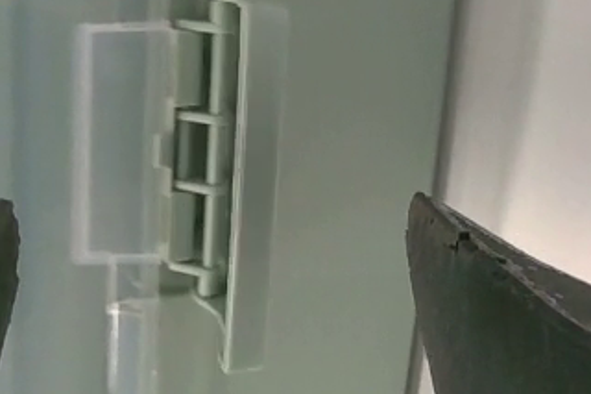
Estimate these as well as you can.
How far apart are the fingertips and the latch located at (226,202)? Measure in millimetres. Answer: 52 millimetres
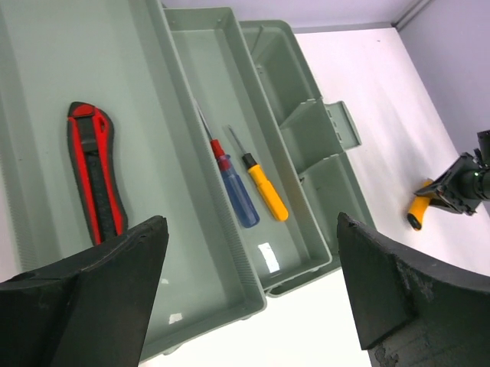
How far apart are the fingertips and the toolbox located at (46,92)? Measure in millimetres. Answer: 260 millimetres
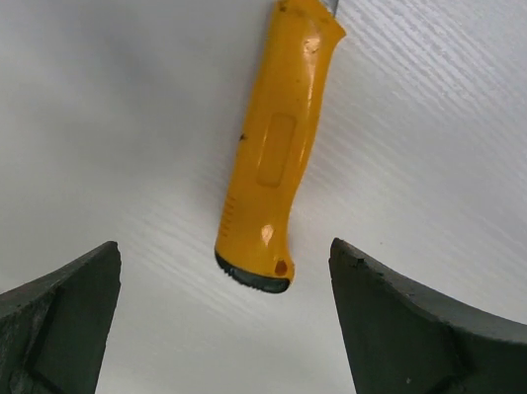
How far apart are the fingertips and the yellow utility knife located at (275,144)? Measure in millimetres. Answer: 46 millimetres
